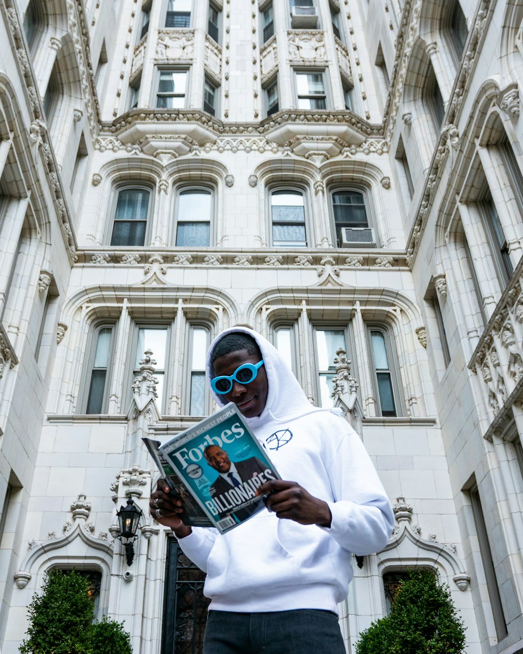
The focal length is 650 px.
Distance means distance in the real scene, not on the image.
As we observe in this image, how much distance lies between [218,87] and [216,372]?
1743 centimetres

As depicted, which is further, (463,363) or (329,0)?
(329,0)

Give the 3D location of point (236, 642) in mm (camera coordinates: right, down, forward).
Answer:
(-104, 1319, 2725)

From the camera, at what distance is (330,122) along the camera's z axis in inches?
664

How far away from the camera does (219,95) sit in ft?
61.9

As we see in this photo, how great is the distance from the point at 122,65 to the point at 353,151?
779 centimetres

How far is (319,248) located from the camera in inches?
567

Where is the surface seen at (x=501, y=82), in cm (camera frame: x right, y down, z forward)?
(347, -352, 940)

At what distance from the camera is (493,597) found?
9664mm

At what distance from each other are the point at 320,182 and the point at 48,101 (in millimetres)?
6612

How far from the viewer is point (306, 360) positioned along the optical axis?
13.1 m

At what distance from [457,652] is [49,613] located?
536 centimetres

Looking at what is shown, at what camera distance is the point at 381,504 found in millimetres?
2828

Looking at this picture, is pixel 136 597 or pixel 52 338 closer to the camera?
pixel 136 597

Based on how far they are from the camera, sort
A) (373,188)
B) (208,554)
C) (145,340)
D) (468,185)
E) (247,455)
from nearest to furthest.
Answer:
(247,455)
(208,554)
(468,185)
(145,340)
(373,188)

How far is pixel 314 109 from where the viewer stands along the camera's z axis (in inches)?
698

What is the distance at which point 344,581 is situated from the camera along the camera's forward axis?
2.86 meters

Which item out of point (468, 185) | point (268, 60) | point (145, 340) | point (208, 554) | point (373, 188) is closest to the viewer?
point (208, 554)

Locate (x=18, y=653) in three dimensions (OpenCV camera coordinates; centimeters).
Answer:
(-352, 472, 941)

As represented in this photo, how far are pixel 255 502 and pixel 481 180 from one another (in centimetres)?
978

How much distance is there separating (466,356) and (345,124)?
846 cm

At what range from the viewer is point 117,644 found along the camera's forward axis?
862cm

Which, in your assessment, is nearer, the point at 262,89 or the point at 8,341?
the point at 8,341
